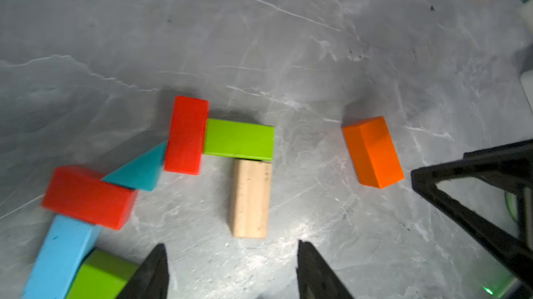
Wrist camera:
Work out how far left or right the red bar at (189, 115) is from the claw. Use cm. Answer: 4.2 cm to the left
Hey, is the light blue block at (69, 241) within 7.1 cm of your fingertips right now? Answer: No
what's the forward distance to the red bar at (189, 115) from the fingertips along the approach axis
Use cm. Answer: About 11.8 cm
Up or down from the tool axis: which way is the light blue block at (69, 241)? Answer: Down
